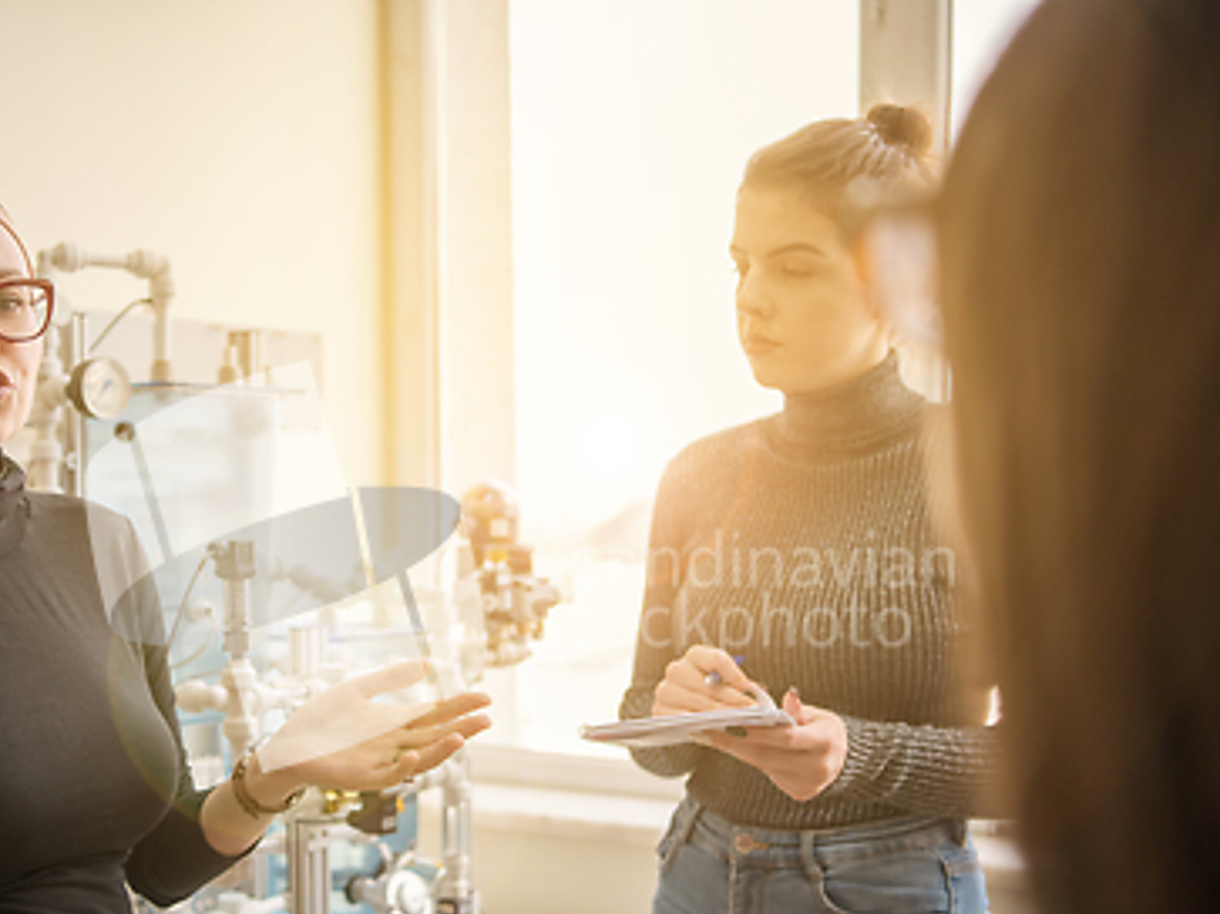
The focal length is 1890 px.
Estimate the distance that separates the woman with hair bun @ 835,630 and the clipboard @ 687,724. (Unit: m)
=> 0.22
